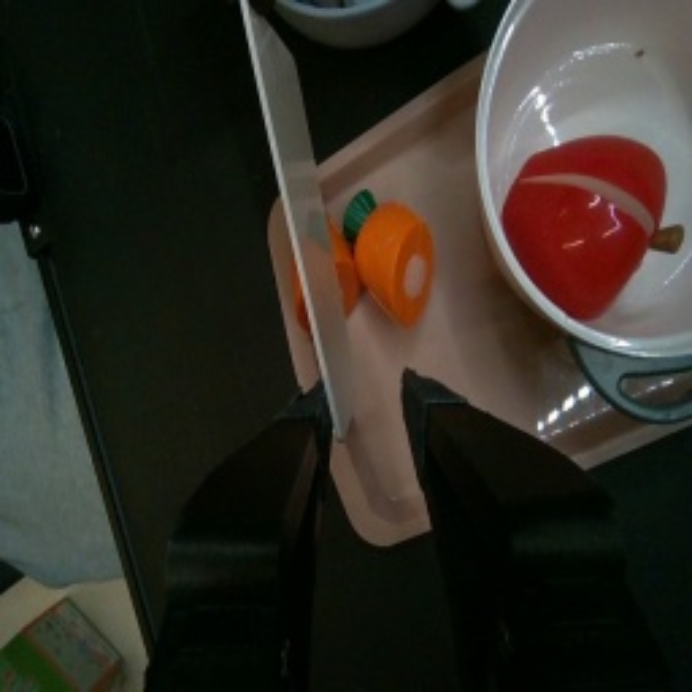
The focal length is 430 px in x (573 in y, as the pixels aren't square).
Point to a pink board. -> (455, 355)
Let me know the depth of point (501, 317). In inches, please. A rough figure will do. Answer in a sentence. -> It's 9 inches away.
Find the distance between point (247, 206) and the camera. In inches, please. A rough figure will do. Answer in a sentence. -> I'd say 10 inches.
